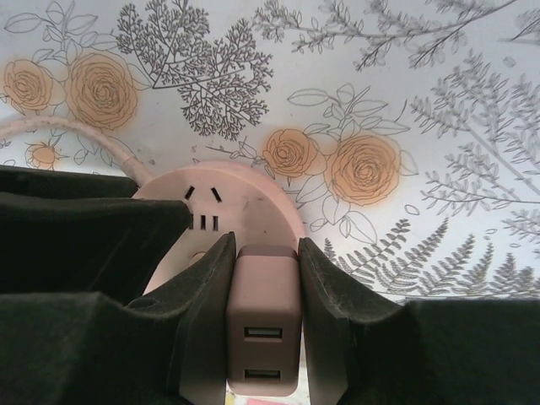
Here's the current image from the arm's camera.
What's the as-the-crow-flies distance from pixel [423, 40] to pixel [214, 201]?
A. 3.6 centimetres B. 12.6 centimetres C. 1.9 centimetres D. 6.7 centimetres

B

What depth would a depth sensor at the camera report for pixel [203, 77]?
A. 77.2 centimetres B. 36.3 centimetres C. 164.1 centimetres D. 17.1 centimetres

D

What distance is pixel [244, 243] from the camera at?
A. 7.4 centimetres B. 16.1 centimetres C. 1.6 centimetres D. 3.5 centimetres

B

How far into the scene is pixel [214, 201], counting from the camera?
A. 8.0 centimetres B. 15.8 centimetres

B

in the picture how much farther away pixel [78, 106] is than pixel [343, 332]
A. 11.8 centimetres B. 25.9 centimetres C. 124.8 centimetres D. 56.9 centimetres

A

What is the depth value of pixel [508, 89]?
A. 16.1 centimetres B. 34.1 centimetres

A

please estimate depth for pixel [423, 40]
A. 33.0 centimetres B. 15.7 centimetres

B

